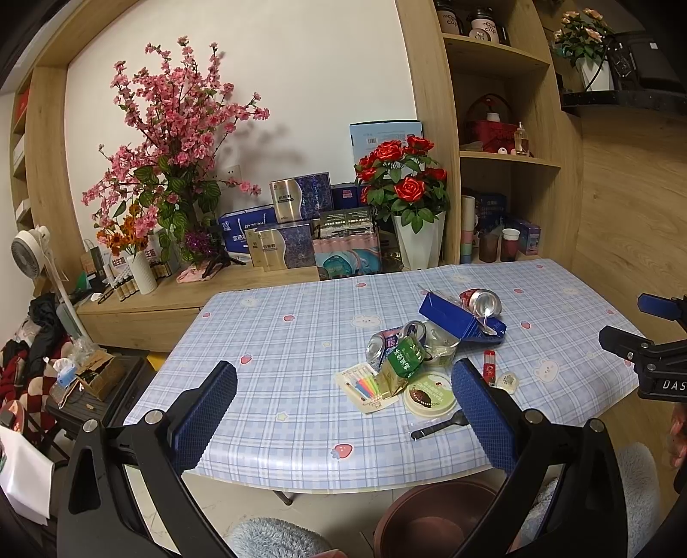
What distance separates pixel <316, 485> from the camera? In inches, please. No need to be exact. Answer in JSON. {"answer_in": 11}
What's the depth of pixel <162, 216> in this frame? In inches, please. No need to be exact. Answer in JSON. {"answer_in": 36}
Pixel <316, 485> and pixel <405, 441>: distance? In inches, please. No need to be exact. Answer in JSON. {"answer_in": 5}
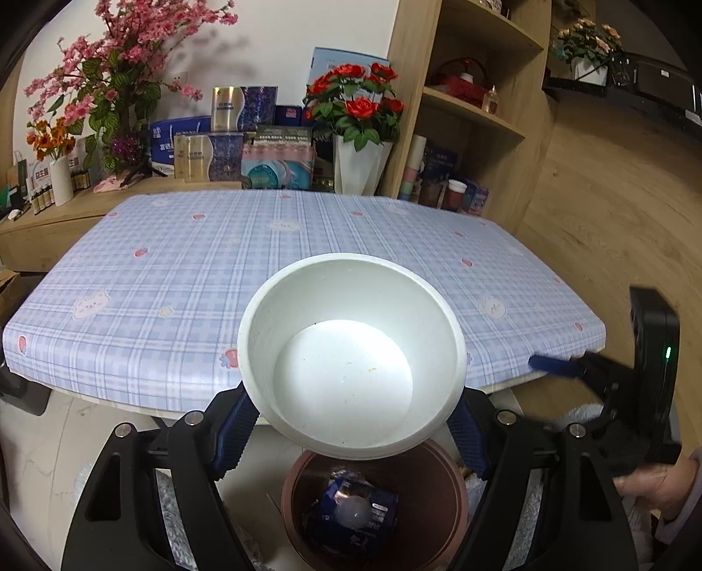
What distance separates pixel <288, 507> from the camera? In inches, please. No need to be exact. Answer in JSON. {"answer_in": 10}
What's the depth of pixel <356, 505> in this frame? In inches, please. No need to be exact. Answer in JSON. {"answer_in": 15}
Pixel <356, 505> and pixel <288, 507>: distance? In inches, please. No need to be exact. Answer in JSON. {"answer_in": 8}
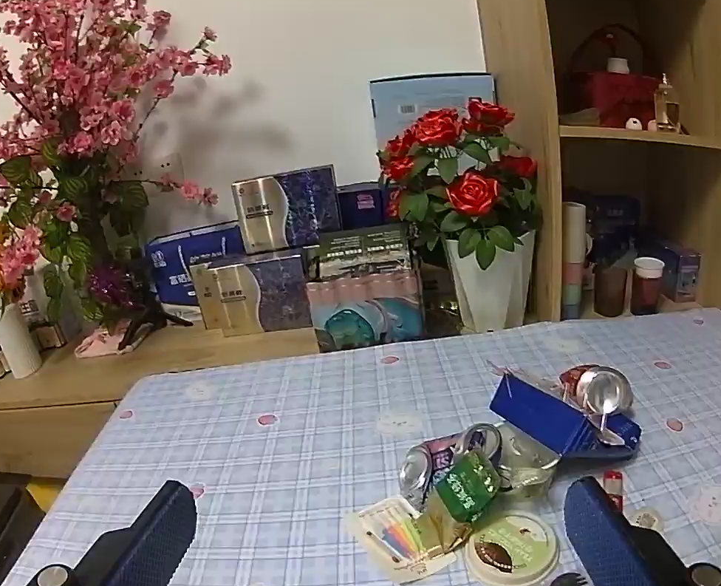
What distance separates pixel <282, 301> from the camera? In inches, please. No need to be exact. Answer in JSON. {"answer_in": 38}
What's the depth of pixel <117, 455> in this frame? In inches, please. No need to be exact. Answer in JSON. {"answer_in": 23}
Pixel <258, 393> and pixel <439, 138>: distance? In inches, please. No need to be exact. Answer in JSON. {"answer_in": 19}
